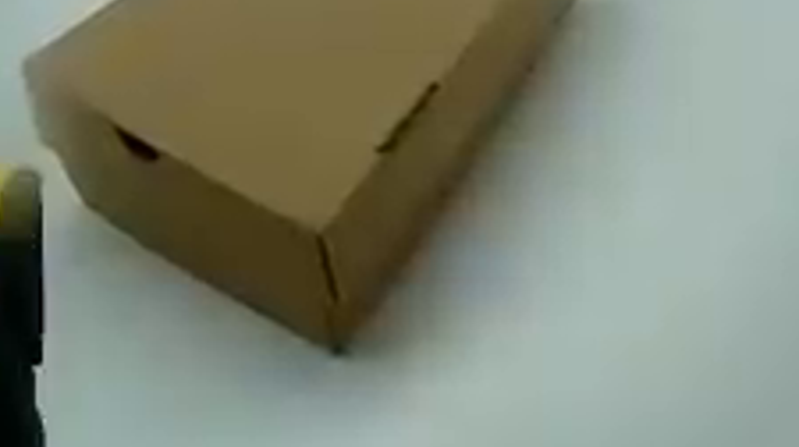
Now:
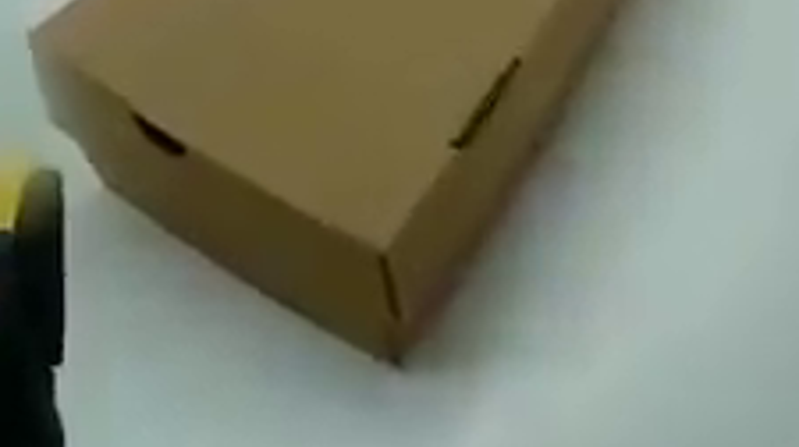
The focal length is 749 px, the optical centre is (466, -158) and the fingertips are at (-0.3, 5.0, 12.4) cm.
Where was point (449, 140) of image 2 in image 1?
[375, 146]
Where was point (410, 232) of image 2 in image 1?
[344, 220]
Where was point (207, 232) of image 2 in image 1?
[168, 236]
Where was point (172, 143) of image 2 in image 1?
[147, 150]
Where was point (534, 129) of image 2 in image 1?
[461, 151]
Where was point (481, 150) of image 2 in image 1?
[405, 159]
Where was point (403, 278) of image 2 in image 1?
[340, 265]
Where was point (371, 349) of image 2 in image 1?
[313, 337]
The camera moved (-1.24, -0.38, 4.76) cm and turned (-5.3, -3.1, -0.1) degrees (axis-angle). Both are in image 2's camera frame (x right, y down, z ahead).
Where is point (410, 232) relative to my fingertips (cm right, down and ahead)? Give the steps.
Same point in image 1: (344, 220)
Lens distortion: noticeable, but triangulation still works here
Without the rotation = (344, 220) rotated by (5.3, 3.1, 0.1) degrees = (389, 134)
Disparity in y = 134 - 232 = -98 px
Pixels from centre = 134 - (-158) = 292 px
Depth = (focal length × move down - pixels from centre × move ahead) / disparity = (749 × (-0.38) - 292 × 4.76) / (-98) = (-284.62 - 1389.92) / (-98) = -1674.54 / (-98) = 17.1 cm
Right of the camera ≈ -1.4 cm
Down from the camera ≈ 9.9 cm
Offset = (right, down, depth) - fingertips = (-1.4, 9.9, 17.1) - (-0.3, 5.0, 12.4) = (-1.1, 4.9, 4.7) cm
Between the fingers? no
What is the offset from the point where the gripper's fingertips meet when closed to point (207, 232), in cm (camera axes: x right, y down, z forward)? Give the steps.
Same point in image 1: (168, 236)
Lens distortion: too large to triangulate
Depth ≈ 22.8 cm
Right of the camera ≈ -9.1 cm
Down from the camera ≈ 13.8 cm
Offset = (right, down, depth) - fingertips = (-9.1, 13.8, 22.8) - (-0.3, 5.0, 12.4) = (-8.8, 8.8, 10.4) cm
Between the fingers? no
